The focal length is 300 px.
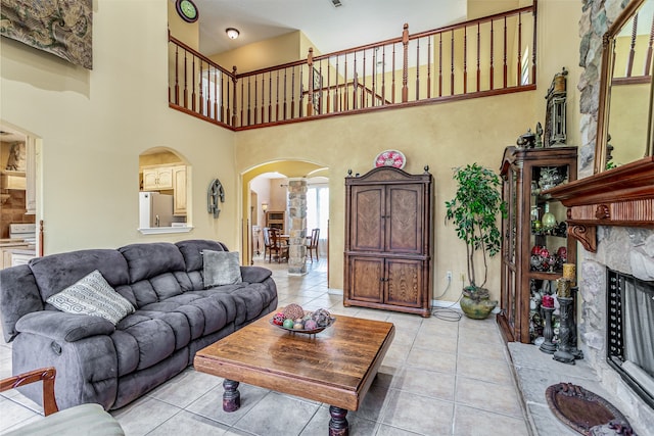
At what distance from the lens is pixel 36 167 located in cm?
312

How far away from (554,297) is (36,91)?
17.3 ft

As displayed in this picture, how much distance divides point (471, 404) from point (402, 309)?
6.23 feet

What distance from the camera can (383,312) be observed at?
4.05m

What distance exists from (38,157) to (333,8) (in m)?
5.19

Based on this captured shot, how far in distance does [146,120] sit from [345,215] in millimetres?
2993

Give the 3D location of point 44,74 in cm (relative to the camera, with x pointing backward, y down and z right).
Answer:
(-310, -147, -289)

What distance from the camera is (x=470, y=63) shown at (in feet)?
18.7

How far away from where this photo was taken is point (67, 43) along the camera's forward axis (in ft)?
10.4

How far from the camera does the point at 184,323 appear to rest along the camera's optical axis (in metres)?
2.37

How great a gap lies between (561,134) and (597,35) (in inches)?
33.5

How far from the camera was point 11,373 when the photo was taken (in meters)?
2.34

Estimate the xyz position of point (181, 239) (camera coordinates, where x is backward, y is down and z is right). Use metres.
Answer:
(-4.59, 0.32, -2.20)

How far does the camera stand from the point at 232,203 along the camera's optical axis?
5.63 metres

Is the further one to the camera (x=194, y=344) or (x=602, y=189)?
(x=194, y=344)

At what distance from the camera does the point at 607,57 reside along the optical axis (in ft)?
6.25

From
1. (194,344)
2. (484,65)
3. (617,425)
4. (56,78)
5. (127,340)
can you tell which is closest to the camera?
(617,425)

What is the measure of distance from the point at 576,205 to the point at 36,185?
4.81 metres

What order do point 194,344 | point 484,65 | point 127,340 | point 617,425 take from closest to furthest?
point 617,425, point 127,340, point 194,344, point 484,65

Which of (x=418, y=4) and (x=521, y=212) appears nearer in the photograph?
(x=521, y=212)

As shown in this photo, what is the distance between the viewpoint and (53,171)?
3154 millimetres

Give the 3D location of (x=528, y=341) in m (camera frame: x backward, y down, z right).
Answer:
(-2.69, 1.10, 1.79)
